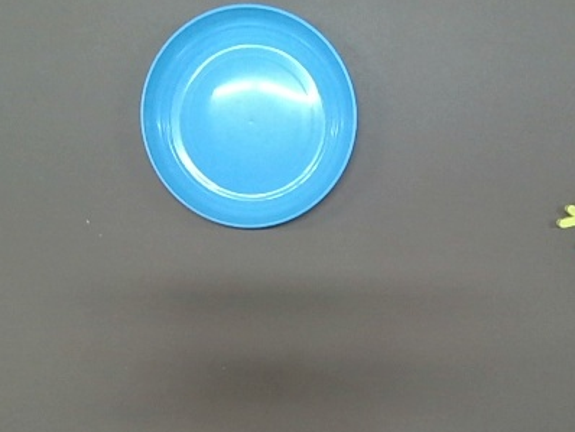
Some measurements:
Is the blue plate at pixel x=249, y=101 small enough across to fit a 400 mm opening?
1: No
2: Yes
2

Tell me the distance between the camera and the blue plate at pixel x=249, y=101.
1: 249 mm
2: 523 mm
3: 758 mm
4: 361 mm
2

